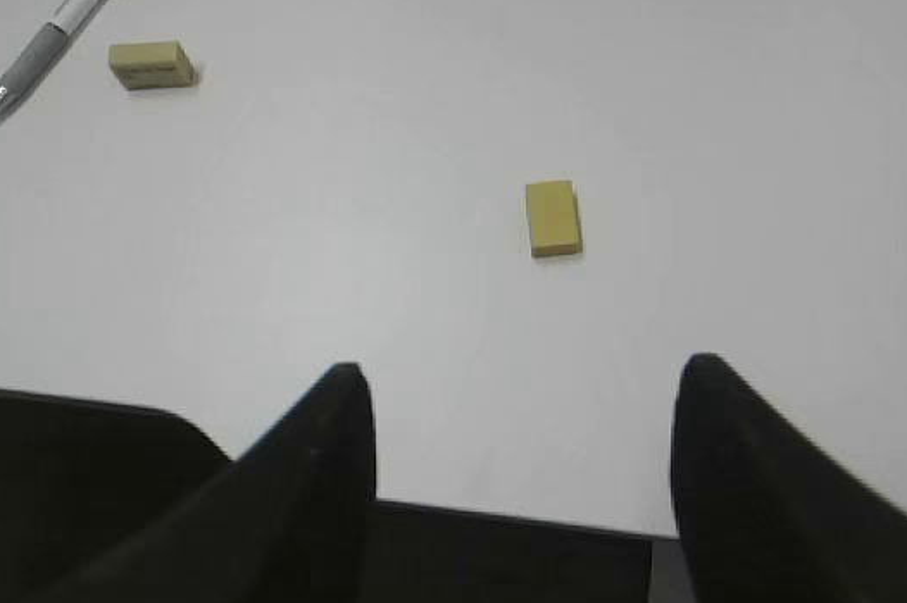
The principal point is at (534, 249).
Query: What translation, in mm, carries the fingertip point onto the eraser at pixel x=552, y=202? Express it along the camera axes: x right, y up, z backward.
Result: 9, 46, -251
